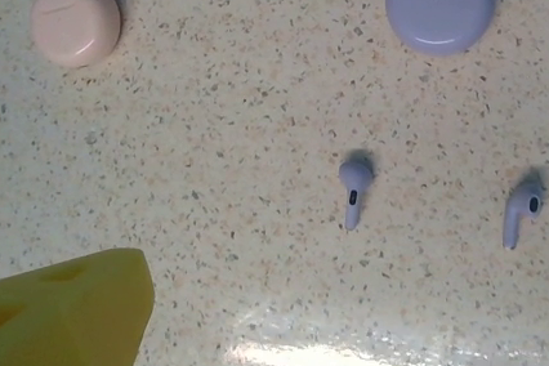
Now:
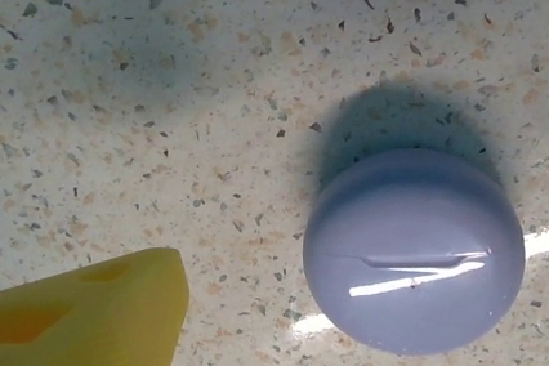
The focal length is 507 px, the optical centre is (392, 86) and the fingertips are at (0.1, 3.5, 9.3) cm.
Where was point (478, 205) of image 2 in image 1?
out of view
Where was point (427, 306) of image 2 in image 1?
[436, 10]
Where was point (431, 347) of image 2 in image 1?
[426, 38]
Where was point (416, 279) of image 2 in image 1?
out of view
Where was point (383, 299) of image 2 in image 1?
out of view
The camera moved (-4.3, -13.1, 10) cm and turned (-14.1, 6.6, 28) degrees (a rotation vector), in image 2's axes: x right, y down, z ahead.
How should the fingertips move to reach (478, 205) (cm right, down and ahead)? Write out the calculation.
Same point in image 1: out of view, so can't triangulate
Depth by eye ~ 10.2 cm
Right of the camera = (x - centre x) * depth / focal length = (478 - 392) * 10.2 / 507 = 1.7 cm
Down from the camera = (y - centre y) * depth / focal length = (205 - 86) * 10.2 / 507 = 2.4 cm
Offset = (right, down, depth) - fingertips = (1.7, 2.4, 10.2) - (0.1, 3.5, 9.3) = (1.6, -1.1, 0.9) cm
Would the fingertips close on that exact spot? maybe
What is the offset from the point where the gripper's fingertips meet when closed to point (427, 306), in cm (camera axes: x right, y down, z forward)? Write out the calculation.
Same point in image 1: (436, 10)
Lens distortion: small
Without the rotation = (436, 10) rotated by (14.1, -6.6, -28) degrees = (305, -119)
Shift in y = -119 - 306 = -425 px
Pixels from centre = -119 - 86 = -205 px
Depth = (focal length * move down - pixels from centre * move ahead) / shift = (507 * (-13.1) - (-205) * 10) / (-425) = (-6641.7 - (-2050)) / (-425) = -4591.7 / (-425) = 10.8 cm
Right of the camera = (x - centre x) * depth / focal length = (427 - 392) * 10.8 / 507 = 0.7 cm
Down from the camera = (y - centre y) * depth / focal length = (306 - 86) * 10.8 / 507 = 4.7 cm
Offset = (right, down, depth) - fingertips = (0.7, 4.7, 10.8) - (0.1, 3.5, 9.3) = (0.6, 1.2, 1.5) cm
Would the fingertips close on that exact spot? no
